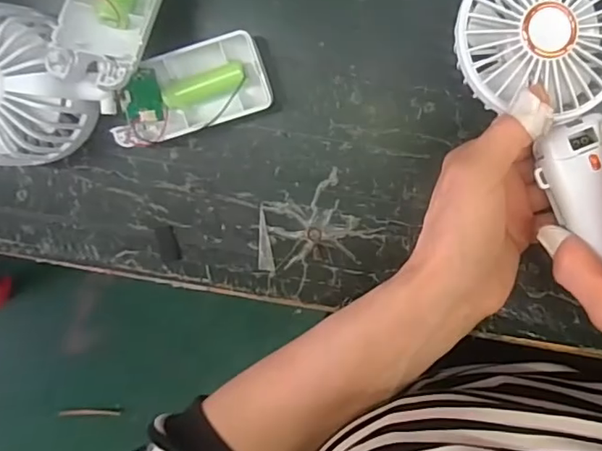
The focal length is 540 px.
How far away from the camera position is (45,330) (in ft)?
4.489

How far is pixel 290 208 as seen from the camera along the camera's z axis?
0.337 metres

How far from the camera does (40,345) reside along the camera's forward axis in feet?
4.531

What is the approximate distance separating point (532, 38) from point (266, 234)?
0.192 m

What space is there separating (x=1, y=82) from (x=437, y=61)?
0.229m

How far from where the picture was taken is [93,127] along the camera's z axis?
34.5 centimetres

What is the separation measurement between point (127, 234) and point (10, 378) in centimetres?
119.2

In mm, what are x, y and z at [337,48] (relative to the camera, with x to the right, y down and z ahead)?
(23, -103, 314)

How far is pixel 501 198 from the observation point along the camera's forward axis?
0.780 feet

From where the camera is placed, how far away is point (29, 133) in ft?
1.039

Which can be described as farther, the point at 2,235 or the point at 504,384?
the point at 2,235

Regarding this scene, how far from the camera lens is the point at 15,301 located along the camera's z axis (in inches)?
51.41

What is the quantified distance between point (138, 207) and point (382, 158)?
154mm

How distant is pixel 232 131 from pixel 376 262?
0.384ft

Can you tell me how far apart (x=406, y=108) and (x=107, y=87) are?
158 millimetres

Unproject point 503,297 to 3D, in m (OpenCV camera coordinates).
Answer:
(0.104, 0.037, 0.262)

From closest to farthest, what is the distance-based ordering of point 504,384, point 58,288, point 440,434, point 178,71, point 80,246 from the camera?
1. point 440,434
2. point 504,384
3. point 178,71
4. point 80,246
5. point 58,288

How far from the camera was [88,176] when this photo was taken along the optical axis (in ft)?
1.193

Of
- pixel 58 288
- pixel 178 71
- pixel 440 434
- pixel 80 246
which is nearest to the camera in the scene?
pixel 440 434

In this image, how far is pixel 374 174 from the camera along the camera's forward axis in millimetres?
322

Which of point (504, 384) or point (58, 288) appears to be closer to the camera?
point (504, 384)

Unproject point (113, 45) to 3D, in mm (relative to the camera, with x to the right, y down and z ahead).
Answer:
(-98, -99, 320)

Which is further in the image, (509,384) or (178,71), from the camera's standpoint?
(178,71)
